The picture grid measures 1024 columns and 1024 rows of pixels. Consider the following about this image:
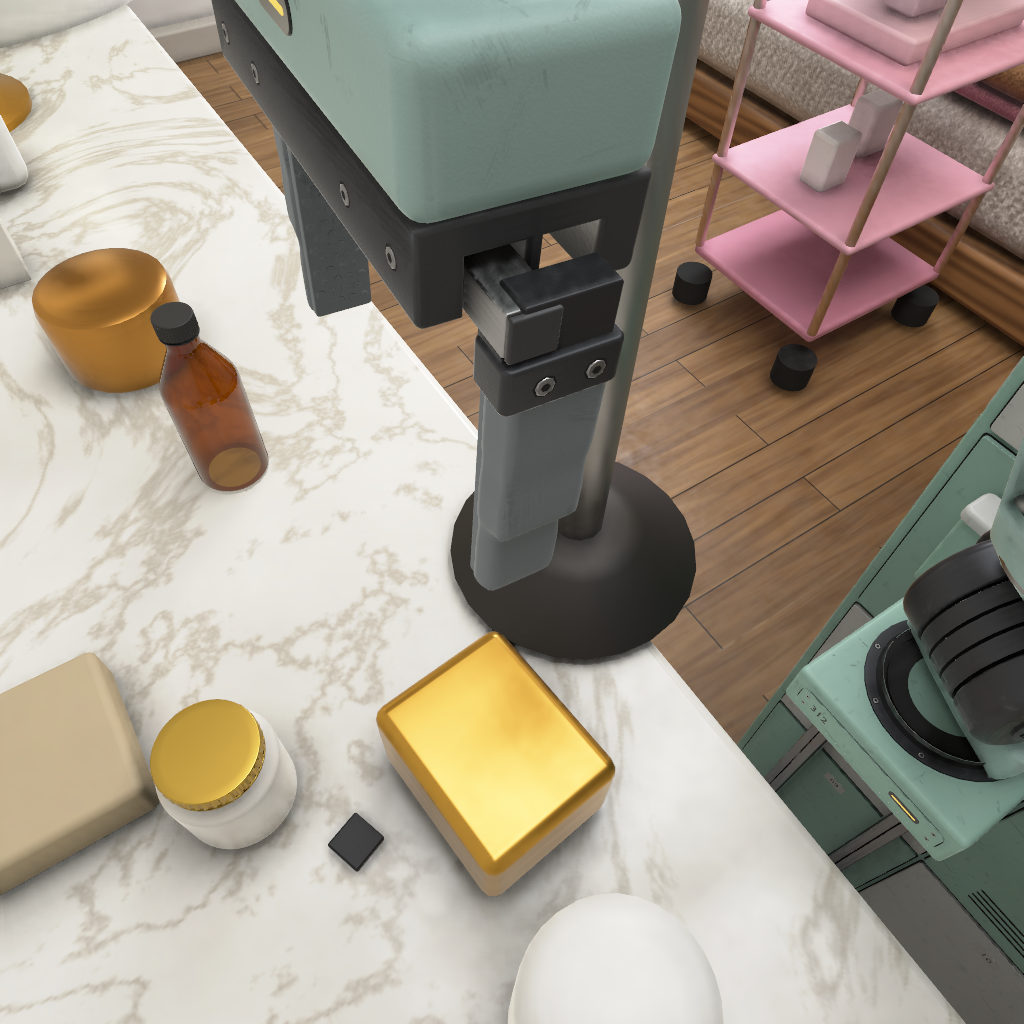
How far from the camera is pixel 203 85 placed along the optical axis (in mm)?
3204

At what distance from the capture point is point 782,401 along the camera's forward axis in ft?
7.307

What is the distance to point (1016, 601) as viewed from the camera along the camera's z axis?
52.5cm

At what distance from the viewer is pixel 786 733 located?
3.918ft

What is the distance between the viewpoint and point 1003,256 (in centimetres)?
228.8

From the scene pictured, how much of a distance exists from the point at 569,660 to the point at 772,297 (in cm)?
175.6

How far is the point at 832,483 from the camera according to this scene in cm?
205.6

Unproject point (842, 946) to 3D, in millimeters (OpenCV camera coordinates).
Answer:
(263, 346, 623)

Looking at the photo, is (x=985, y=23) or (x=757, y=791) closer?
(x=757, y=791)

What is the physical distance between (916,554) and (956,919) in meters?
0.565

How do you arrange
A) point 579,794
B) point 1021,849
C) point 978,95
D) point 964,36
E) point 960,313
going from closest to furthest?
point 579,794 → point 1021,849 → point 964,36 → point 978,95 → point 960,313

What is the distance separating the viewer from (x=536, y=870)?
65.1 cm

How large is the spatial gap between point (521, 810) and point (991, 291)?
238.9 cm

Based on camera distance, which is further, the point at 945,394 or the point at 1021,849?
the point at 945,394

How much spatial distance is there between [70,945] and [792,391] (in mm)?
2096

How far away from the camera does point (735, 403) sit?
2.218 metres

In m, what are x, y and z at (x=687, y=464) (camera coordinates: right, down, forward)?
(0.467, -0.126, 2.082)

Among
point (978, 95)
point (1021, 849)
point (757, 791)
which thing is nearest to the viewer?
point (757, 791)

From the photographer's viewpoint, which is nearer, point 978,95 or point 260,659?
point 260,659

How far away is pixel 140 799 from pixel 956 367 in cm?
243.4

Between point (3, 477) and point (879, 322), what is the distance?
2383mm

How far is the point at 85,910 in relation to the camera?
2.053 ft

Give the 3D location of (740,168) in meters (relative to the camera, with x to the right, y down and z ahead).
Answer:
(0.605, -0.910, 2.073)
